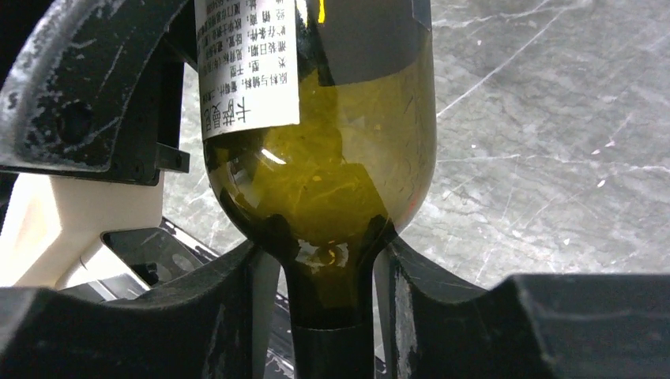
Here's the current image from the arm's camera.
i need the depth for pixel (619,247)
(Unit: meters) 0.339 m
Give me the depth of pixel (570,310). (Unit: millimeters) 32 mm
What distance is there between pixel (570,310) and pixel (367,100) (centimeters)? 7.1 cm
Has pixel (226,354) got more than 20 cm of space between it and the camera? nope
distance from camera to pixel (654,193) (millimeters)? 333 mm
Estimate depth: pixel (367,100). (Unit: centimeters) 9.2 cm
